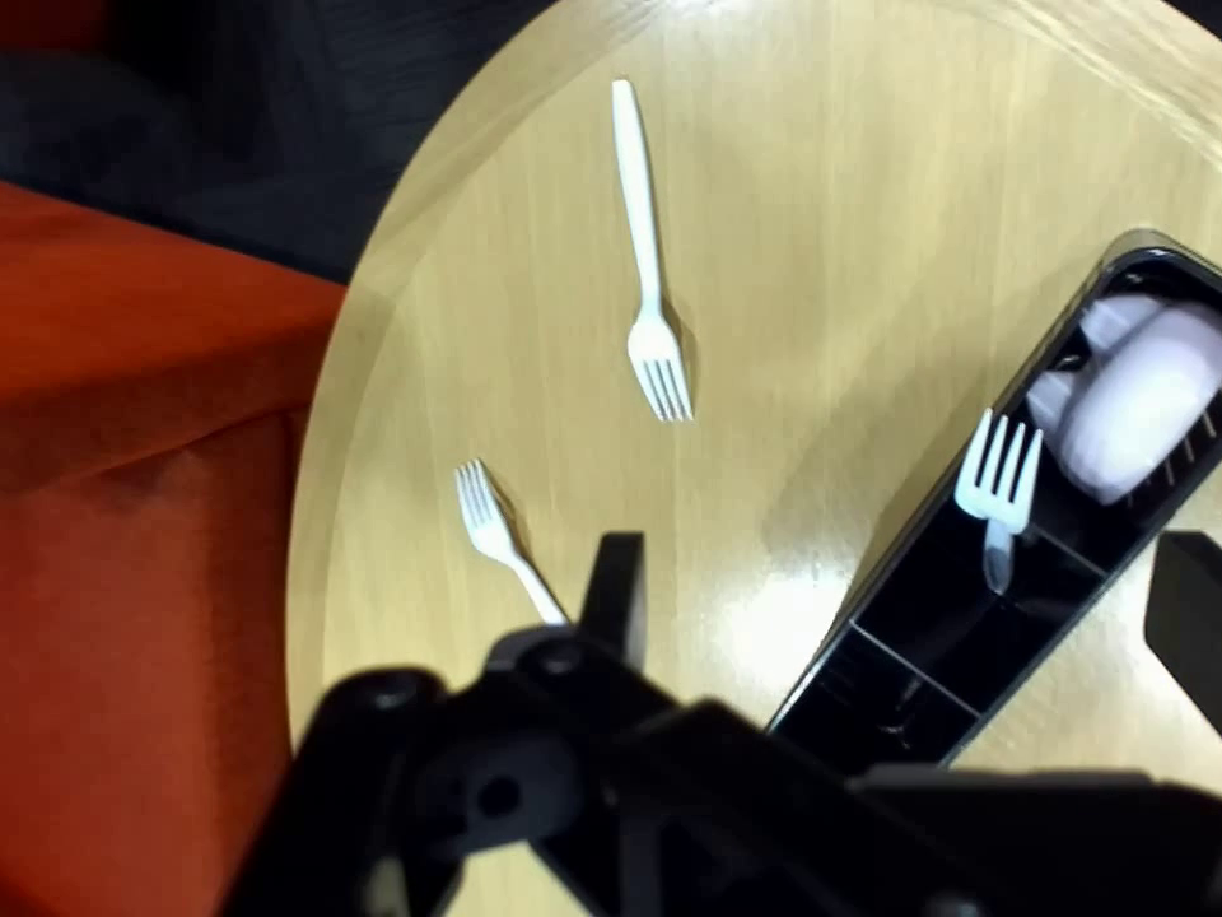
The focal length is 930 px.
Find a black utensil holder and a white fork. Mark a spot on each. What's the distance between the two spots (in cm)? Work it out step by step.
Black utensil holder: at (934, 645), depth ~ 35.0 cm
White fork: at (652, 341), depth ~ 44.2 cm
Difference in the image plane ~ 16.9 cm
Depth difference = 44.2 - 35.0 = 9.2 cm
Total distance = sqrt(difference in the image plane**2 + depth difference**2) = sqrt(16.9**2 + 9.2**2) = 19.2 cm
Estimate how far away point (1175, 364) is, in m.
0.287
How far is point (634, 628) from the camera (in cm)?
13.2
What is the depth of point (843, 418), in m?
0.433
